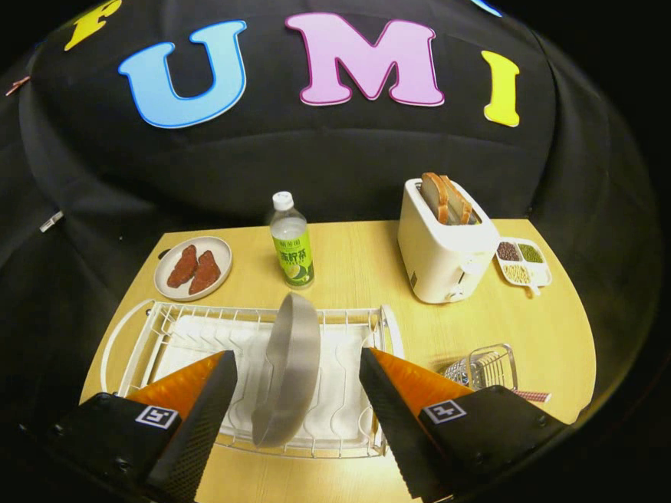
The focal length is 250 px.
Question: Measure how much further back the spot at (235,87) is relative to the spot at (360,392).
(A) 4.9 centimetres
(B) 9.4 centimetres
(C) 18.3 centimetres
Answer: B

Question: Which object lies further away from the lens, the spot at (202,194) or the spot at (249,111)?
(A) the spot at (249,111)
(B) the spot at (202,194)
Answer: B

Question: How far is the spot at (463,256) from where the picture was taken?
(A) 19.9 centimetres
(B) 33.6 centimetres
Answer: B

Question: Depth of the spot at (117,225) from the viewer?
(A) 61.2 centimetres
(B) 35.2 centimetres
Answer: A

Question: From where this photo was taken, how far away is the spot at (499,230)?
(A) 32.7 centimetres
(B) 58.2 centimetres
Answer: B

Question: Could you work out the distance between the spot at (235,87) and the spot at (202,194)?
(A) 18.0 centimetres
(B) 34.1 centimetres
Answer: B

